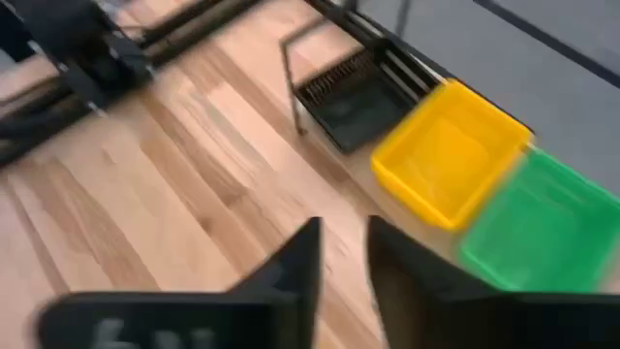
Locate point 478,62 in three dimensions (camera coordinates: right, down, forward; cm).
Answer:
(83.4, -58.5, 159.0)

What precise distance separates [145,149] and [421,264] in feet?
1.698

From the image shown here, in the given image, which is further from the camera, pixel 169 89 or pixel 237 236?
pixel 169 89

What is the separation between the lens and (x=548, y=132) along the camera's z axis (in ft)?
4.683

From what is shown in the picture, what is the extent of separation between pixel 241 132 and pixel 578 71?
1836mm

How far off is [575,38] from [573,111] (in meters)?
0.474

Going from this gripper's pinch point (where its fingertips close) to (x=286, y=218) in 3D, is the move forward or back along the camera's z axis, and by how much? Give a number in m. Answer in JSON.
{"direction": "forward", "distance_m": 0.334}

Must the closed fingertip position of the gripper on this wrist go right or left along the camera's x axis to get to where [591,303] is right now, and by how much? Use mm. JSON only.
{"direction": "right", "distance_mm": 20}

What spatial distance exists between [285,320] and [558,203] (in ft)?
1.575

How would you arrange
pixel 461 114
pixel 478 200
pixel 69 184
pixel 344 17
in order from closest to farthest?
pixel 478 200 < pixel 461 114 < pixel 69 184 < pixel 344 17

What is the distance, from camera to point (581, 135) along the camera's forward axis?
1.418 meters

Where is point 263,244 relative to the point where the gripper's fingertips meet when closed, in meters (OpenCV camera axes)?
(-0.080, 0.074, 0.321)

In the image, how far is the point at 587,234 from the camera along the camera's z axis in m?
0.370

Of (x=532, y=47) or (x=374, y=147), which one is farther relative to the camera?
(x=532, y=47)

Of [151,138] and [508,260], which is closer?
[508,260]

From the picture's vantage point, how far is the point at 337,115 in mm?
451

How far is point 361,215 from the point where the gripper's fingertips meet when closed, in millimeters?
338

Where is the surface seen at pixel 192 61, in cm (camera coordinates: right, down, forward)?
(-21.9, -20.7, 55.9)

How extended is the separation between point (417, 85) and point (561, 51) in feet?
5.592

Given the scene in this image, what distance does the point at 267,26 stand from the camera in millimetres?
584

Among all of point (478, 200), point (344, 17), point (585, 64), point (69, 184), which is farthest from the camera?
point (585, 64)

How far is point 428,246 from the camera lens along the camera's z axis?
41.5cm

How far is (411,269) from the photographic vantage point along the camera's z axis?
6.9 cm

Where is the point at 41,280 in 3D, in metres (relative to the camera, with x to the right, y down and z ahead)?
(-0.372, 0.140, 0.421)

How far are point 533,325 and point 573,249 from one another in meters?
0.444

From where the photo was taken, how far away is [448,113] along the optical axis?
0.405 metres

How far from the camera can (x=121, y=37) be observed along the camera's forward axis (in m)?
0.518
